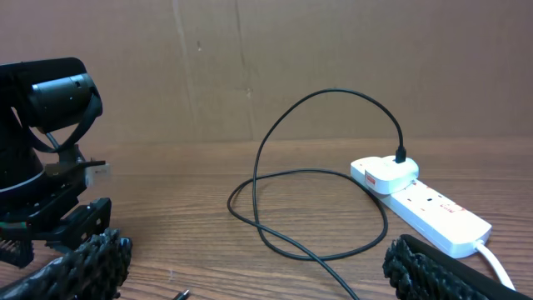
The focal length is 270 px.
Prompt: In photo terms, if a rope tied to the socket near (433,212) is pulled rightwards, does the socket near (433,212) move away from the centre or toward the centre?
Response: Away from the centre.

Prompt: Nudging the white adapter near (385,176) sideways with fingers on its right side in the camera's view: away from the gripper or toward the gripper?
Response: Toward the gripper.

